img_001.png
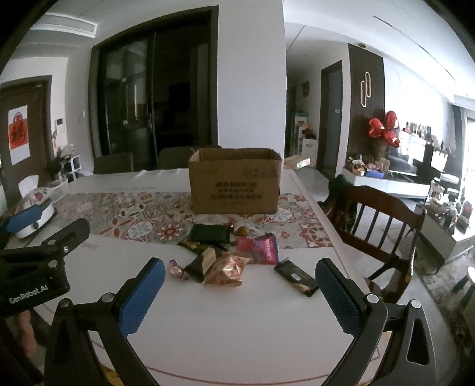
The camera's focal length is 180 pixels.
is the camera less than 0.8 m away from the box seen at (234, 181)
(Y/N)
Y
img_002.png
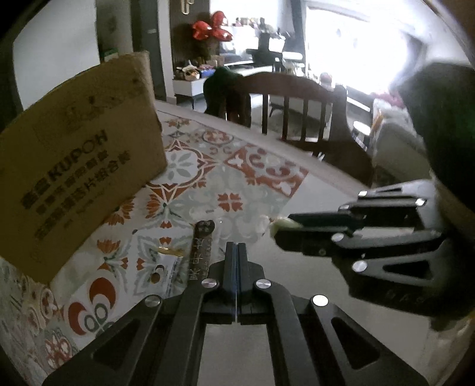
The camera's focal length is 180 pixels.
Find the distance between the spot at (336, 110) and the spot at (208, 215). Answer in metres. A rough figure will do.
0.5
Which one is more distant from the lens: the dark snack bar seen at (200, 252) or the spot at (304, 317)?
dark snack bar seen at (200, 252)
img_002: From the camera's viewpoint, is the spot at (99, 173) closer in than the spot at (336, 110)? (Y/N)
Y
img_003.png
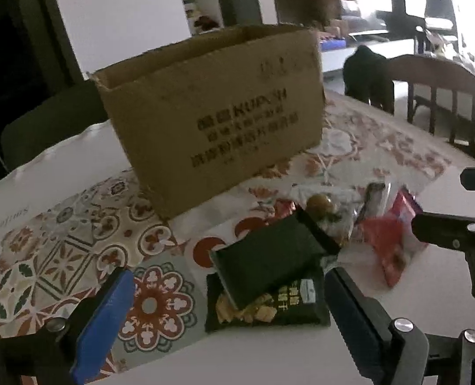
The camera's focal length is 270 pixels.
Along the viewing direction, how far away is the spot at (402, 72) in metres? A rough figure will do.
0.4
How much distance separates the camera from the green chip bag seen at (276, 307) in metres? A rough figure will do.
0.2
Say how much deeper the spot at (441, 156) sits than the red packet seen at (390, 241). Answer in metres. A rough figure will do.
0.1
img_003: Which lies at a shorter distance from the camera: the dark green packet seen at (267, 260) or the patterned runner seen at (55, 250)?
dark green packet
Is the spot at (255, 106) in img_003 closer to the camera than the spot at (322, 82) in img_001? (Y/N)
Y
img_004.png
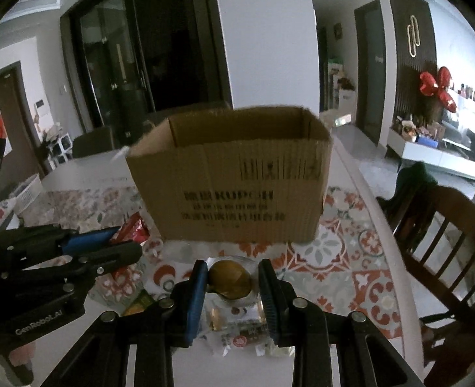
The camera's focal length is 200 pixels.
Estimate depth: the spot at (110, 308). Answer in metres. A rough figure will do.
0.2
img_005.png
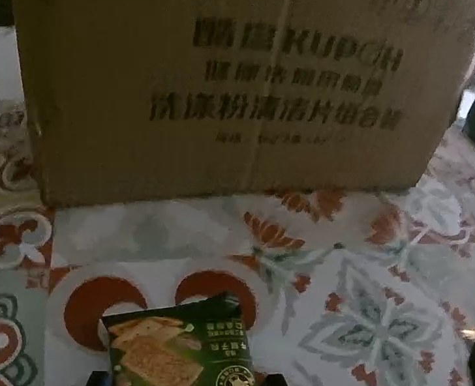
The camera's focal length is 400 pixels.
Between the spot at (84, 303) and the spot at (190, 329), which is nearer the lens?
spot at (190, 329)
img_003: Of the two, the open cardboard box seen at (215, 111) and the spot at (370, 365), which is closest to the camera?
spot at (370, 365)
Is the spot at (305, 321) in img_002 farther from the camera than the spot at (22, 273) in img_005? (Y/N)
N
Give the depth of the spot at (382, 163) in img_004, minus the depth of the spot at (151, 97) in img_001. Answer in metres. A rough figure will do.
0.4
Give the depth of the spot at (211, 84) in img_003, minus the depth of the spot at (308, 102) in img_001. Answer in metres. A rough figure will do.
-3.4
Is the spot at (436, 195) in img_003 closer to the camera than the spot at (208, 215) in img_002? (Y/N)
N
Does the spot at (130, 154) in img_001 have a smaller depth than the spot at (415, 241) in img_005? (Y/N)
N
